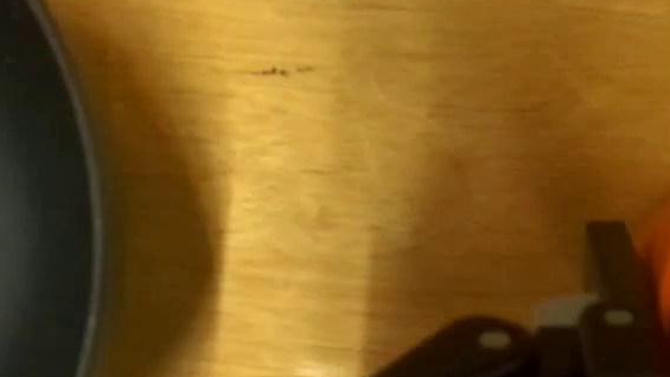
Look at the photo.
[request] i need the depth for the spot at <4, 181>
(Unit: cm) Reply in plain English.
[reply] It's about 22.8 centimetres away.
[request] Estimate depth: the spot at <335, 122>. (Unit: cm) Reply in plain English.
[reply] I'd say 22.5 centimetres.
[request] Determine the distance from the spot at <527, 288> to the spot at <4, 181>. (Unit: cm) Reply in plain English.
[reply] Approximately 13.0 centimetres.
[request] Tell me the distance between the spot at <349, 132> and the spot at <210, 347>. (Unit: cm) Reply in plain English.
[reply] ~6.4 centimetres
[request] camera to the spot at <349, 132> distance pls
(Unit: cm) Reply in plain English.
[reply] 22.5 centimetres from the camera.
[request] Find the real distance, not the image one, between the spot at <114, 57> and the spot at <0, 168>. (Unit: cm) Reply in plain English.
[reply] Around 3.8 centimetres, point to point.
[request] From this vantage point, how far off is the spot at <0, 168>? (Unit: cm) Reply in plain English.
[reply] About 22.8 centimetres.
